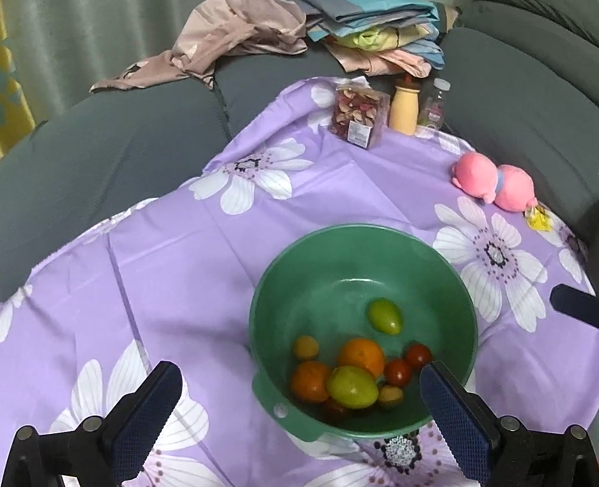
Could you estimate how much farther the tan bottle located at <405, 104> is from the camera than the pink plush toy located at <493, 183>?
=> 15.2 centimetres.
Is the camera more than 10 centimetres away from the green bowl located at <452, 278>? True or false?
=> True.
Tell me the distance from the camera to the small jar located at <433, 102>.
=> 57.1 centimetres.
